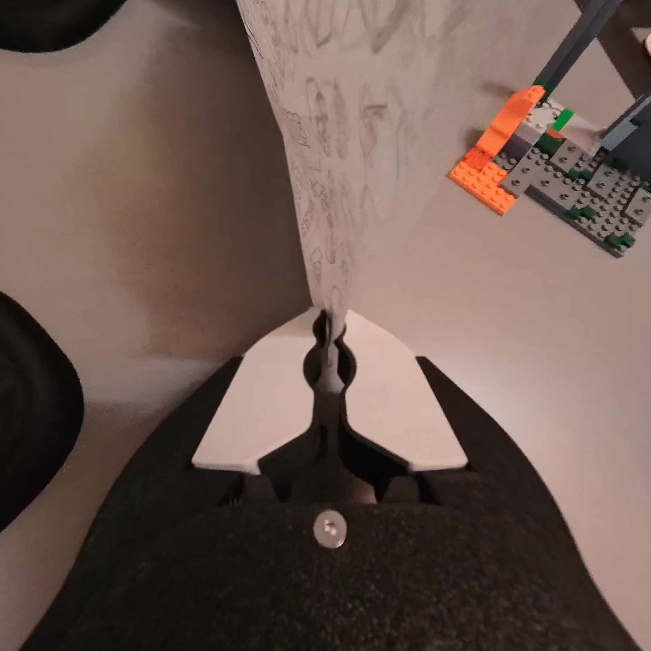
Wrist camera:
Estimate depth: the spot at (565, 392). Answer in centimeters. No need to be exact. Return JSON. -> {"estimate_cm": 16}
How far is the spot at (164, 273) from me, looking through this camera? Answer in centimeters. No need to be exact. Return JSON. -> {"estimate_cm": 16}
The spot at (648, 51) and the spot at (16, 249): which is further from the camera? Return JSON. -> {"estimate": "spot at (648, 51)"}
